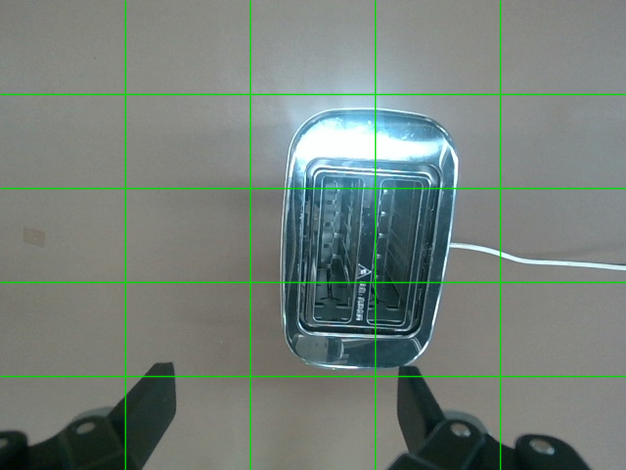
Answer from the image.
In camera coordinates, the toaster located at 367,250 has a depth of 0.35 metres.
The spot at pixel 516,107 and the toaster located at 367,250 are 0.31 metres apart.
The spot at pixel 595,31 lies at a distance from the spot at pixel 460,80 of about 0.17 metres.
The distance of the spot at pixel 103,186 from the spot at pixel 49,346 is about 0.27 metres.
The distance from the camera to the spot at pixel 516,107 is 0.49 metres.
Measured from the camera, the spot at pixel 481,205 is 0.52 metres away.
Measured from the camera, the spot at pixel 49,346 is 0.57 metres away.
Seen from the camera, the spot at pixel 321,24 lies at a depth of 0.47 metres.
